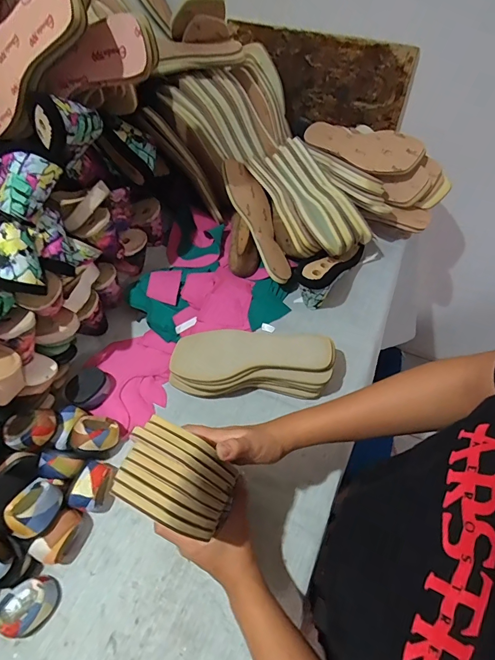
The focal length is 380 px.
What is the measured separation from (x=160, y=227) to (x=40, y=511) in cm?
49.8

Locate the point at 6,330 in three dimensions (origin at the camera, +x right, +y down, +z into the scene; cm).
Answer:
(-30.2, 0.0, 50.0)

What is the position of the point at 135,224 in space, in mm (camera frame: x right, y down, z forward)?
(-206, -197, 717)

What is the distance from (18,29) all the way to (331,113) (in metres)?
0.559

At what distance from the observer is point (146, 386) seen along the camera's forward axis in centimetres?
63.1

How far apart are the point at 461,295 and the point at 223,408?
0.867m

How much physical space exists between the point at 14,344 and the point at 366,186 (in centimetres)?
58.6

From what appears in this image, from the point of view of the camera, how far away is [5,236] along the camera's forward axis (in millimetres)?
476

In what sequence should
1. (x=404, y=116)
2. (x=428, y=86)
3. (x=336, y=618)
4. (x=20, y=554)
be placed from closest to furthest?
(x=336, y=618), (x=20, y=554), (x=428, y=86), (x=404, y=116)

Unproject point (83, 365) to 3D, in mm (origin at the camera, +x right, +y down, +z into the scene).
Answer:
(-267, 57, 643)

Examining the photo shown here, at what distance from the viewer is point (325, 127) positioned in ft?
2.399

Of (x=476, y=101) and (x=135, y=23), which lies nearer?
(x=135, y=23)

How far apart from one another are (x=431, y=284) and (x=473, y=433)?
3.276 ft

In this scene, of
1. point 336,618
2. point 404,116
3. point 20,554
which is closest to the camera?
point 336,618

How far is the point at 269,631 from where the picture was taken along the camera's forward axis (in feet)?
1.190

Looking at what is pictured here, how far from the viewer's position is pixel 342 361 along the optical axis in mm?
623

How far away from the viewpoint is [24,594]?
0.479 metres

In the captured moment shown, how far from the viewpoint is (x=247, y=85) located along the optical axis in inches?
26.86

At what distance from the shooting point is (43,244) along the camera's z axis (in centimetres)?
52.4

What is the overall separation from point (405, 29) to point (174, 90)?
0.379 meters

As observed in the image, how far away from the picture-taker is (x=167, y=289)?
693 millimetres

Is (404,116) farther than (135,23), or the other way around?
(404,116)

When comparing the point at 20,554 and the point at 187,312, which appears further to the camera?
the point at 187,312
